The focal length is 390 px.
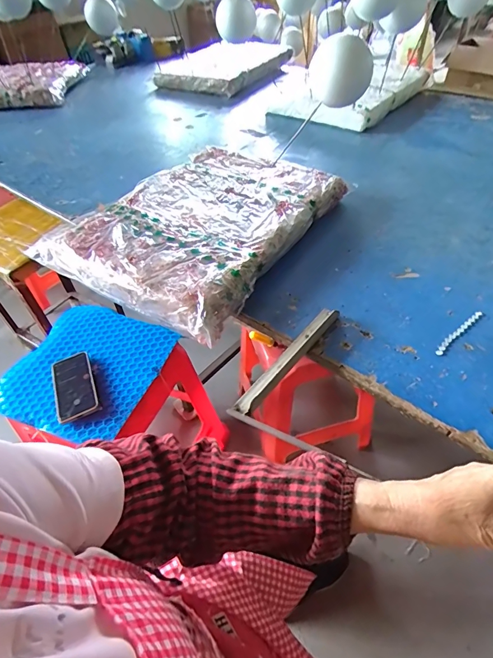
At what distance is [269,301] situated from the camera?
63.6 cm

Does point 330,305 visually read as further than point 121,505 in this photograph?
Yes

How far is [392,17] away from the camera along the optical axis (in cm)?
96.0

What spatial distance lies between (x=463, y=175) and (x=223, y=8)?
0.84 metres

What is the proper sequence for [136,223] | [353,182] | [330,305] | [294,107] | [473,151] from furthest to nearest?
1. [294,107]
2. [473,151]
3. [353,182]
4. [136,223]
5. [330,305]

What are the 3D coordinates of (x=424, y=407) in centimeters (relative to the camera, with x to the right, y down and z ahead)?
(22.5, 9.9, 48.9)

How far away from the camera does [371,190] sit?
877 mm

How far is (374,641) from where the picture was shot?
0.90 metres

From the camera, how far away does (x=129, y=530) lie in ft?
0.89

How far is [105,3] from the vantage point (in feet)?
5.66

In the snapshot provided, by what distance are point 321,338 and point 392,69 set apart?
1.12 metres

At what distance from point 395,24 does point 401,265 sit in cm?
72.5

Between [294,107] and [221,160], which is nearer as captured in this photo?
[221,160]

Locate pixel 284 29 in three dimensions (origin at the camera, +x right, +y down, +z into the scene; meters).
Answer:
(0.177, -1.399, 1.812)

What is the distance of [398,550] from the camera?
1.01m

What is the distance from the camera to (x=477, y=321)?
0.59 m

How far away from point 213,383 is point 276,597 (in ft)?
2.85

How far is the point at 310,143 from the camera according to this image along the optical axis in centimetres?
111.2

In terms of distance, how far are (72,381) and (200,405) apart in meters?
0.42

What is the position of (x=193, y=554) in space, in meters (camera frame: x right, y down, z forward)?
(-0.046, 0.195, 0.334)

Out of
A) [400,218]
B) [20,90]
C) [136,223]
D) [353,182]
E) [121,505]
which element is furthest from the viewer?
[20,90]

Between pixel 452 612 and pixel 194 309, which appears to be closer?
pixel 194 309

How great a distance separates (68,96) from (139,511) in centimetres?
209.6
